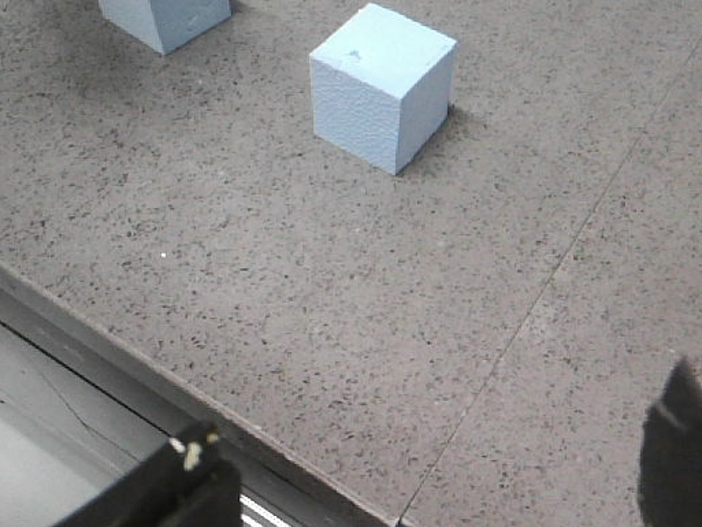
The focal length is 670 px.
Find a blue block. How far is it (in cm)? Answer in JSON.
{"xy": [381, 75], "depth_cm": 36.2}
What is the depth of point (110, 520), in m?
0.082
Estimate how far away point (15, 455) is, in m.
1.119
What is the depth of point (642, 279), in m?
0.376
